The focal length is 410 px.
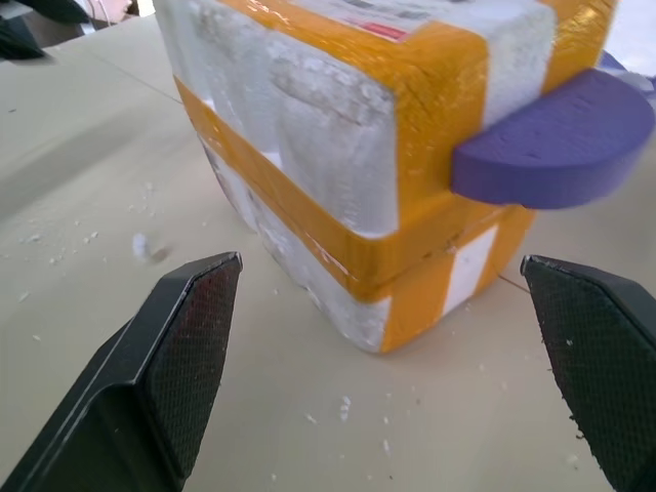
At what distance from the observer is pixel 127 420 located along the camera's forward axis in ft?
0.192

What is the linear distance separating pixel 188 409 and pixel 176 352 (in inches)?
0.44

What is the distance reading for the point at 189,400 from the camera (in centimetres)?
7.0

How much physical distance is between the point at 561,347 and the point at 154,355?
79 mm

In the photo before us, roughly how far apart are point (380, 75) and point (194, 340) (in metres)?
0.083

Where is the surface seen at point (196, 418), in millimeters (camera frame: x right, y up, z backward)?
(-23, -31, -72)

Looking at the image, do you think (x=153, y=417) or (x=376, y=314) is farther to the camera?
(x=376, y=314)

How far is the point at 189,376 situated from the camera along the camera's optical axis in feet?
0.229

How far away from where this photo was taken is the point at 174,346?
0.213 feet

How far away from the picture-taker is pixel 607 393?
0.228 feet

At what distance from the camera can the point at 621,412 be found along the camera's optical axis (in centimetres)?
6.6

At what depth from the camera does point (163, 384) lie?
0.061 m

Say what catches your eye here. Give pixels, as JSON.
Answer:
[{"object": "box", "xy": [339, 154]}]

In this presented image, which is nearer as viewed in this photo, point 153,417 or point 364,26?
point 153,417

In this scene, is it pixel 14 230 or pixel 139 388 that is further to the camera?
pixel 14 230

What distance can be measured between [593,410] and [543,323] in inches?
0.92

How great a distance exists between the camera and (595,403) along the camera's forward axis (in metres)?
0.072

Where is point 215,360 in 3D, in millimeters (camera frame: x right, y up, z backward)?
(-22, -23, -82)
